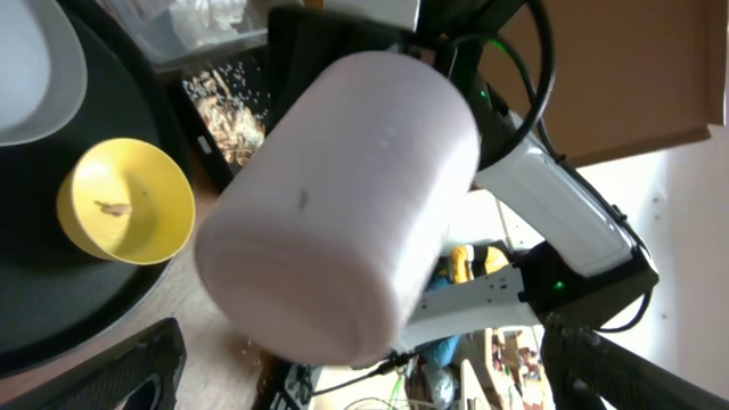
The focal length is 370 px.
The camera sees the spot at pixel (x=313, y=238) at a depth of 76 millimetres.
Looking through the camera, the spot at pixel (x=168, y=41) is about 472 millimetres away.
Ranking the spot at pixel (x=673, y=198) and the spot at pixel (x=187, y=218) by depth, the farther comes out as the spot at pixel (x=673, y=198).
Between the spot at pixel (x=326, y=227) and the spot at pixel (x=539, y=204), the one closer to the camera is the spot at pixel (x=326, y=227).
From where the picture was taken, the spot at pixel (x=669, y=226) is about 1949 millimetres away.
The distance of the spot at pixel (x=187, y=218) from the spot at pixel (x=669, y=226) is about 2388 millimetres.
